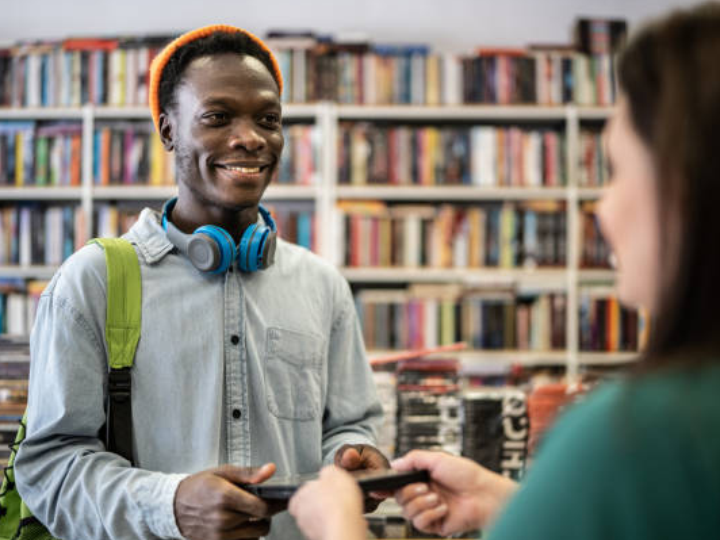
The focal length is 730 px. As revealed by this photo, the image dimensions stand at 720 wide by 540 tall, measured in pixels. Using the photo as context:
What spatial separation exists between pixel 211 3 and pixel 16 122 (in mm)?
1066

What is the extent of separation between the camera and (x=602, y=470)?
0.41m

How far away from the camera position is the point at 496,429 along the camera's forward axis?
1711mm

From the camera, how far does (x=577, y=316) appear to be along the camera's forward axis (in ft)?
10.4

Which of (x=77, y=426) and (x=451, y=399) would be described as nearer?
(x=77, y=426)

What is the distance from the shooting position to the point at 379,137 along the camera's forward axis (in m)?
3.16

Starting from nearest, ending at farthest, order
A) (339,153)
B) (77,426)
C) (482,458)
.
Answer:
1. (77,426)
2. (482,458)
3. (339,153)

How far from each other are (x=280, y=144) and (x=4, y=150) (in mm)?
2406

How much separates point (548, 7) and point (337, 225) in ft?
5.06

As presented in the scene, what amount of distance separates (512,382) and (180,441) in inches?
84.8

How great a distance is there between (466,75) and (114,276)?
7.87ft

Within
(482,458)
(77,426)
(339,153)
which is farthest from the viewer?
(339,153)

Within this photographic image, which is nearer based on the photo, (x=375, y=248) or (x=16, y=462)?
(x=16, y=462)

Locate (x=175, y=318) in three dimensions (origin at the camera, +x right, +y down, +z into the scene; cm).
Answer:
(-29, 8, 114)

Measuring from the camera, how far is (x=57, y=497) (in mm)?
1040

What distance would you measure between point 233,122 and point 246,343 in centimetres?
37

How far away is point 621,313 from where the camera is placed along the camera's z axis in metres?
3.19

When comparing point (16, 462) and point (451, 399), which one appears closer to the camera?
point (16, 462)

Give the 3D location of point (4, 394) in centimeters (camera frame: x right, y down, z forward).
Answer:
(-89, 31, 183)

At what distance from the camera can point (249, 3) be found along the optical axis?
3.53m

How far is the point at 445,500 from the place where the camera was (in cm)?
91

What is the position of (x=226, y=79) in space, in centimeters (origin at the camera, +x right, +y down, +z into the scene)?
(-22, -32, 121)

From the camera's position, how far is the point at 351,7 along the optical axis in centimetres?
353
